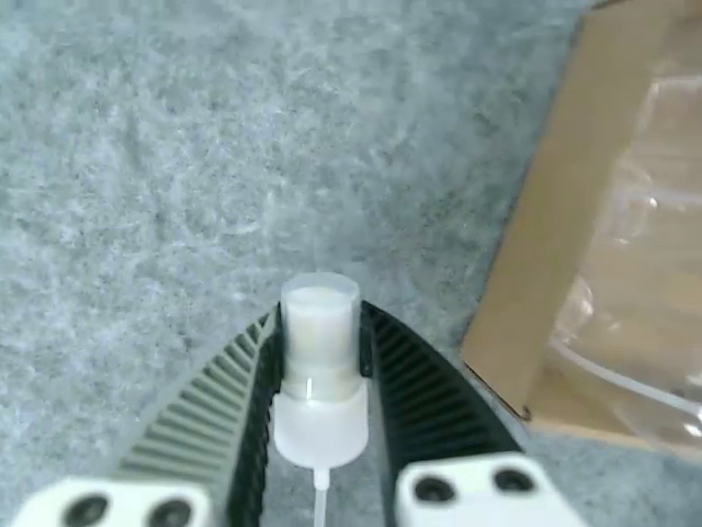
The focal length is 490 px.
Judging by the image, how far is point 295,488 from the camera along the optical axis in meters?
0.209

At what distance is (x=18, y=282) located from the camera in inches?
6.92

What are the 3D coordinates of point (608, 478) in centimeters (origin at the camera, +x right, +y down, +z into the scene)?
(11.8, 9.6, 22.7)

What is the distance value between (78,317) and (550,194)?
0.176 metres

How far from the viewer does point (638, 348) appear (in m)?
0.208

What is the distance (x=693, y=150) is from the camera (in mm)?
187

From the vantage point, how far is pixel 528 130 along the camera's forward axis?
0.184 m

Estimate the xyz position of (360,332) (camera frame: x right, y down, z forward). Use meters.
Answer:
(0.003, 0.017, 0.130)

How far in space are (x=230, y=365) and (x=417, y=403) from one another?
0.041m

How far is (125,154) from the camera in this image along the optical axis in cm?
16.9

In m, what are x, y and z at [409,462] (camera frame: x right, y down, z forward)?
(0.010, 0.032, 0.082)

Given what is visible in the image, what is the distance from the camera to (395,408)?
9.6 cm

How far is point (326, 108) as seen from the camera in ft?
0.569

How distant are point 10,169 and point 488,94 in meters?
0.167

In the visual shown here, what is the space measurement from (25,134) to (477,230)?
16.2 centimetres

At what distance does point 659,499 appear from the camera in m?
0.234

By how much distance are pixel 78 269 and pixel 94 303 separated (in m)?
0.014
